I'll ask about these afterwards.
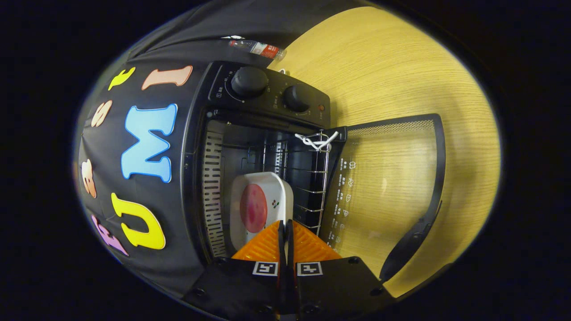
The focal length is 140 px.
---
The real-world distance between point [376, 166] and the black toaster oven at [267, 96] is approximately 0.160 meters.
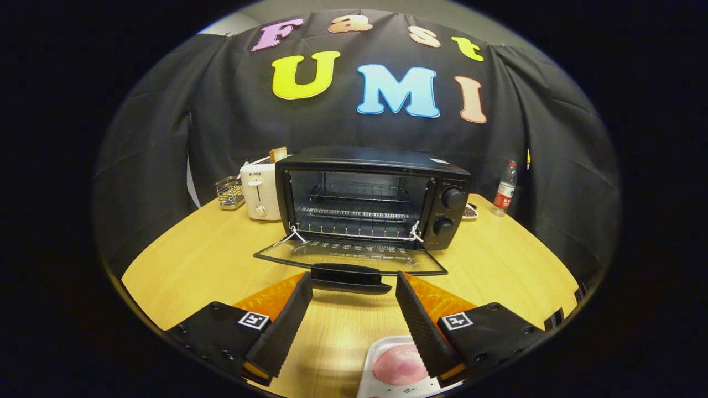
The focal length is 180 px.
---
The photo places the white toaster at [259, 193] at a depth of 0.382 meters.
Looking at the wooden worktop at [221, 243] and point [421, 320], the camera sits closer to point [421, 320].
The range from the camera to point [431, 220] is 0.293 meters.
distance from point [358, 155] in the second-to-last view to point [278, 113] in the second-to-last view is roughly 0.121 meters
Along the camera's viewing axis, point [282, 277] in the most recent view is 0.255 meters out.
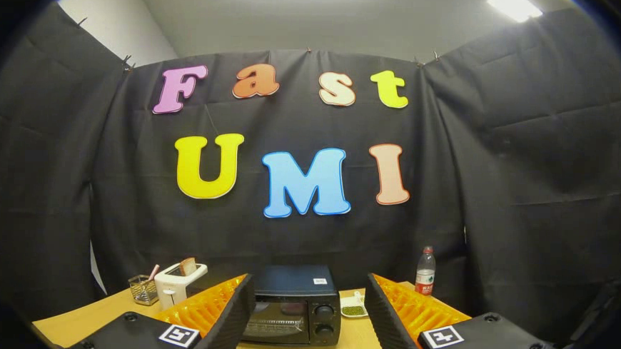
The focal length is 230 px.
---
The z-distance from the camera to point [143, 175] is 0.824 meters.
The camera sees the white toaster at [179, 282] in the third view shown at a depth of 0.465 meters.
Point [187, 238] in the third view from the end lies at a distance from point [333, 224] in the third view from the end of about 0.577 meters.
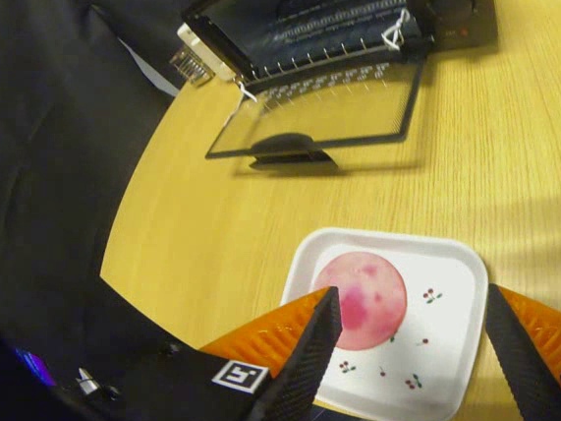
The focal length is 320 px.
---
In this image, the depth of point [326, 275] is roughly 0.246 meters.
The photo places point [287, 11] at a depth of 0.396 meters.
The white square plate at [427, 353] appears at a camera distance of 0.175 meters.
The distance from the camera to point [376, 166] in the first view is 0.156 meters.
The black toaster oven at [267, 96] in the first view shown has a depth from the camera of 0.139 meters.
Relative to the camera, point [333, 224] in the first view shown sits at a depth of 0.192 meters.
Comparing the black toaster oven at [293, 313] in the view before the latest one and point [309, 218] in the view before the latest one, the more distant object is point [309, 218] in the view before the latest one.
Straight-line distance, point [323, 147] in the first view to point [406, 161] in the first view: 0.103 meters.
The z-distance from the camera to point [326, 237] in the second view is 0.335 meters.
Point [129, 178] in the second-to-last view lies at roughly 0.796 meters from the camera.
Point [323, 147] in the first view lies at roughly 0.158 meters from the camera.
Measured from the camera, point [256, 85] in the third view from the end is 0.527 meters away.
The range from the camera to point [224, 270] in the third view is 0.790 meters.
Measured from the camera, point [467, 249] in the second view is 0.348 meters away.
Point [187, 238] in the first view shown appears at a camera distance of 0.382 meters.
